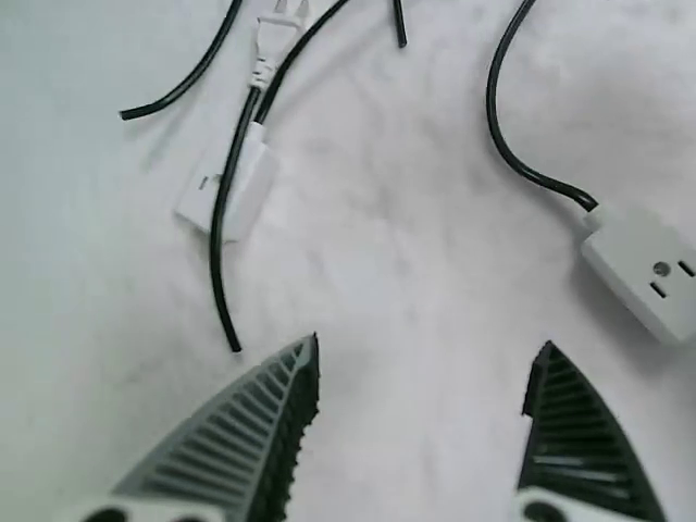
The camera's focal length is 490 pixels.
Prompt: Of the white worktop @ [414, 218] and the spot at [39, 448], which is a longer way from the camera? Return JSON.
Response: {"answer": "spot at [39, 448]"}

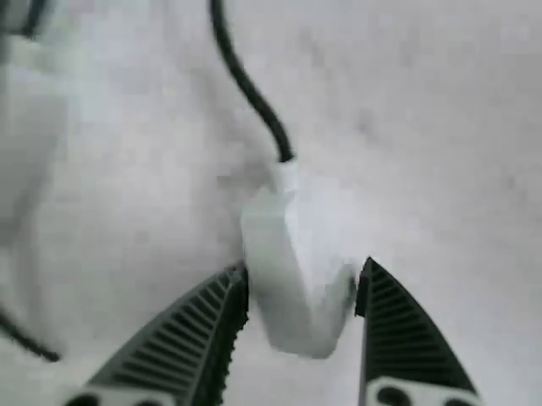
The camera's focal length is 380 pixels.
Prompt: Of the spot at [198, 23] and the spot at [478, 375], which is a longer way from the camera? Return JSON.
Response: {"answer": "spot at [478, 375]"}

